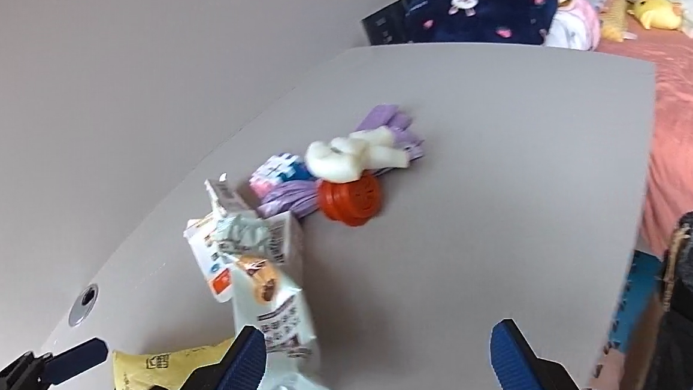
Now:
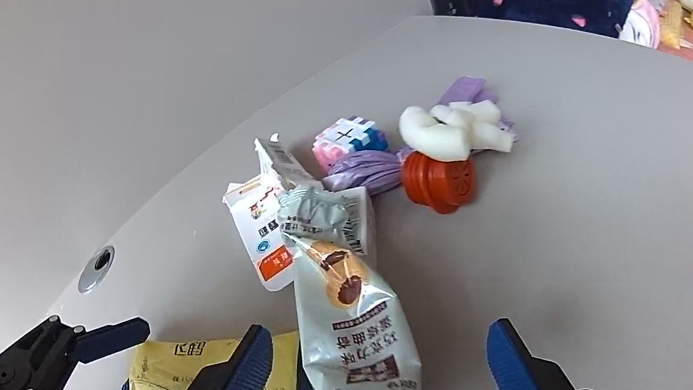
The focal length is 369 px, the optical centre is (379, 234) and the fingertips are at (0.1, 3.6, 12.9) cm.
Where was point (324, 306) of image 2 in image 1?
[252, 304]
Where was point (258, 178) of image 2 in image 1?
[211, 213]
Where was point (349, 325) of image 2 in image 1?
[269, 316]
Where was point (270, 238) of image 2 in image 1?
[220, 260]
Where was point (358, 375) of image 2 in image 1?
[273, 351]
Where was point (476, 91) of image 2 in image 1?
[389, 116]
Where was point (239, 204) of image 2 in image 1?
[196, 236]
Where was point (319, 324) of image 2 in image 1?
[249, 318]
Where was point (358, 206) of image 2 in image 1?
[283, 228]
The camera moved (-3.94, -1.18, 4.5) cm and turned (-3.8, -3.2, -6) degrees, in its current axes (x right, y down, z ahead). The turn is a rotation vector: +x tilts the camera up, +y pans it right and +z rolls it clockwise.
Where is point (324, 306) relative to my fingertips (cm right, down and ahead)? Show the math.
Same point in image 1: (252, 304)
Lens distortion: too large to triangulate
Depth by eye ≈ 15.8 cm
Right of the camera = (x - centre x) × depth / focal length = (324 - 379) × 15.8 / 369 = -2.4 cm
Down from the camera = (y - centre y) × depth / focal length = (306 - 234) × 15.8 / 369 = 3.1 cm
Offset = (right, down, depth) - fingertips = (-2.4, 3.1, 15.8) - (0.1, 3.6, 12.9) = (-2.5, -0.5, 2.9) cm
Between the fingers? no
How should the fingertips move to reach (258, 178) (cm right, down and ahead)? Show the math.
Same point in image 1: (211, 213)
Lens distortion: too large to triangulate
Depth by eye ≈ 28.5 cm
Right of the camera ≈ -9.8 cm
Down from the camera ≈ -4.6 cm
Offset = (right, down, depth) - fingertips = (-9.8, -4.6, 28.5) - (0.1, 3.6, 12.9) = (-9.9, -8.2, 15.6) cm
Between the fingers? no
